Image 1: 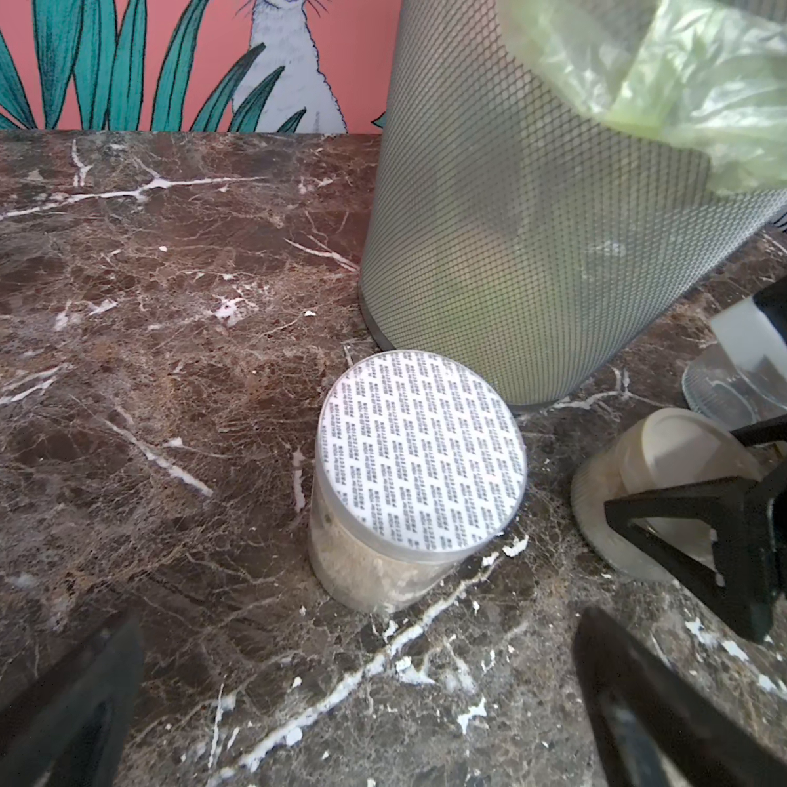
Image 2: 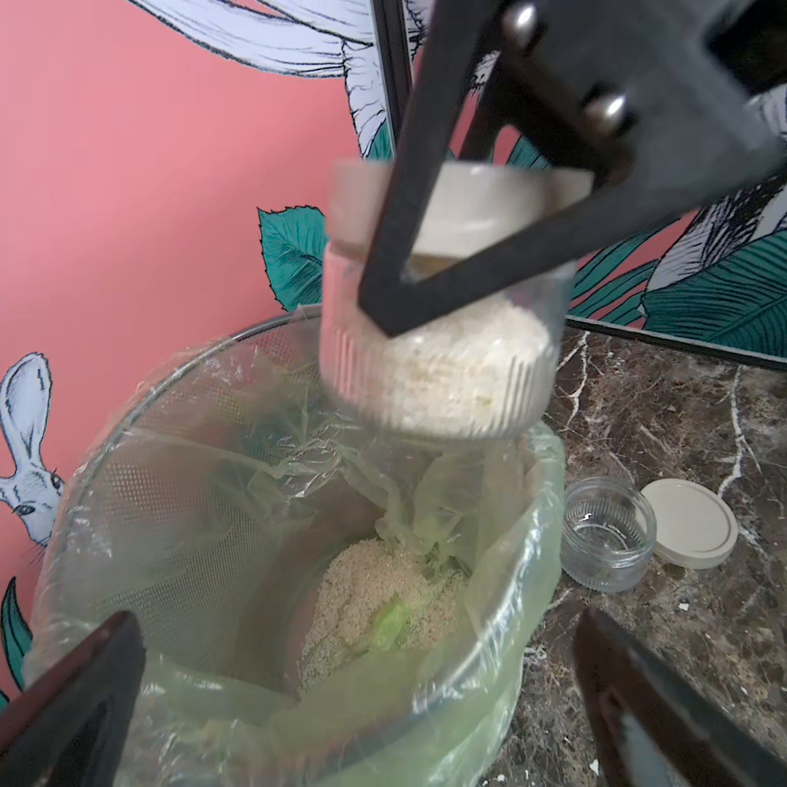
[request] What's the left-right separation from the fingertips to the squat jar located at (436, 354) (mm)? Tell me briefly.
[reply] 23 mm right, approximately.
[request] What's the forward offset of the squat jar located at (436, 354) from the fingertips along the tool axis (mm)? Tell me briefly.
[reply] Roughly 49 mm.
